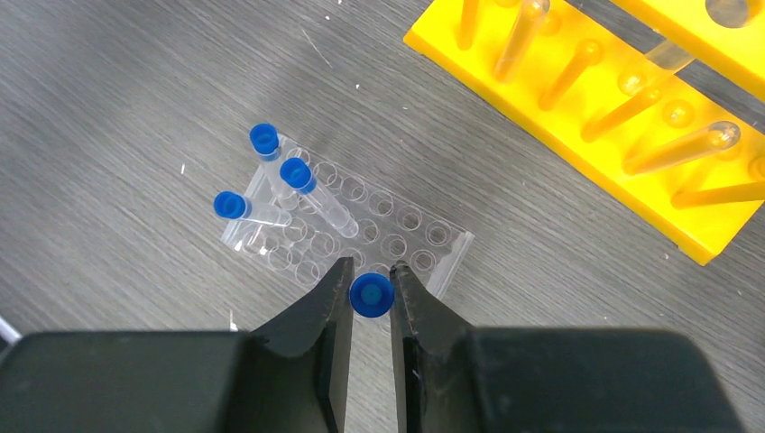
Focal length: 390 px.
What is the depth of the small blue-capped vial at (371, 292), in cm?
11.3
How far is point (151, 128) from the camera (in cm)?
28.5
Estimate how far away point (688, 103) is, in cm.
22.7
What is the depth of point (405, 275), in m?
0.123
